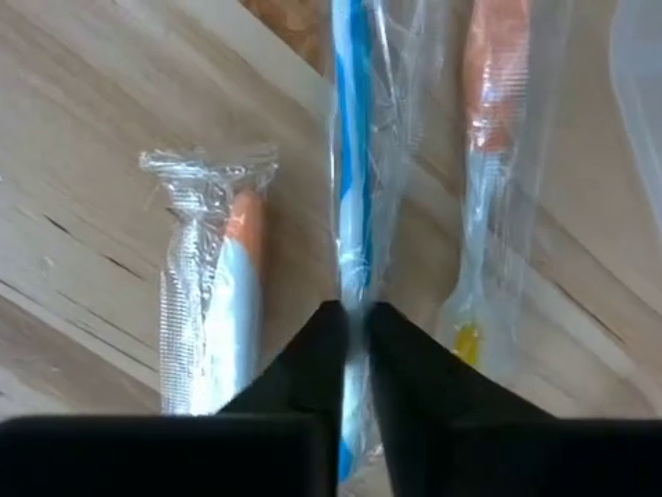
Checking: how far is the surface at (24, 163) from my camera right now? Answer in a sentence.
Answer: The camera is 9.7 centimeters from the surface at (24, 163).
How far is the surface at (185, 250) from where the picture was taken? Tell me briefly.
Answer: 10.2 centimeters, roughly.
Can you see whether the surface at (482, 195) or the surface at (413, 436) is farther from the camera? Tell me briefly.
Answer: Farther: the surface at (482, 195)
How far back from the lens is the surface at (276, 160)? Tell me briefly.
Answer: Looks like 10.1 centimeters.
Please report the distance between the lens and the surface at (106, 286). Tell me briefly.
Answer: Around 10.7 centimeters.
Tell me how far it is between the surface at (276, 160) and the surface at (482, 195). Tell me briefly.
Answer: 4.8 centimeters
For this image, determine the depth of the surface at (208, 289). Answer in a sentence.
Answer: The depth is 10.2 centimeters.
